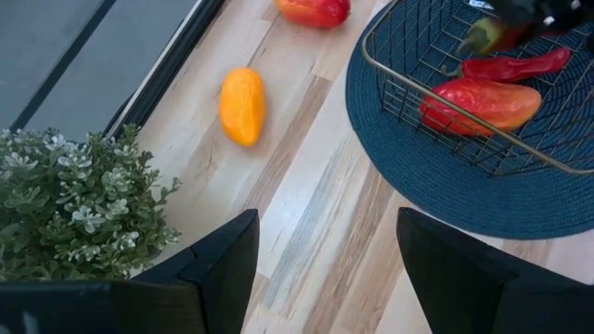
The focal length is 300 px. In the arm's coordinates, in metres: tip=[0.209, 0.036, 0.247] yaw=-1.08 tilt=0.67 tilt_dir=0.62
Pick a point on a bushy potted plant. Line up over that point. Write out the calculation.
Bushy potted plant: pixel (85, 231)
Where the gripper would land: (332, 253)
Error right in the picture ≈ -0.182 m
Error up in the picture ≈ 0.009 m
Picture right, in the arm's axes = (cos(yaw), sin(yaw)) = (cos(-1.08), sin(-1.08)) = (0.471, -0.882)
Picture up, in the arm's axes = (-sin(yaw), cos(yaw)) = (0.882, 0.471)
Move = error right × picture right + error up × picture up = -0.182 × (0.471, -0.882) + 0.009 × (0.882, 0.471) = (-0.078, 0.165) m
Goal = tip + move = (0.209, 0.036) + (-0.078, 0.165) = (0.131, 0.201) m
Length of the move = √((-0.078)² + 0.165²) = 0.183 m
Lined up to begin with (within 0.02 m)? 0.183 ≥ 0.02, so no
